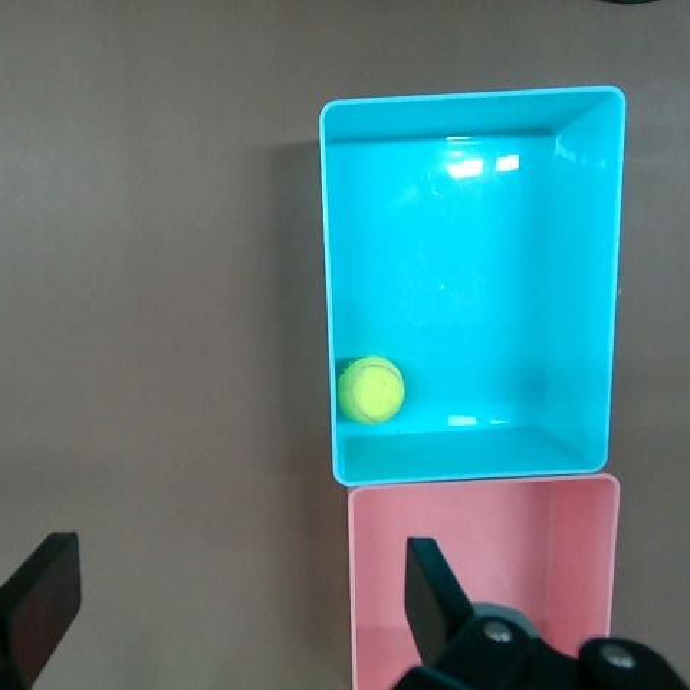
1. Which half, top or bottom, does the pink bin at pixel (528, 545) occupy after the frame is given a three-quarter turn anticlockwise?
bottom
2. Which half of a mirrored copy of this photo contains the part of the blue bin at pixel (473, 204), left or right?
left
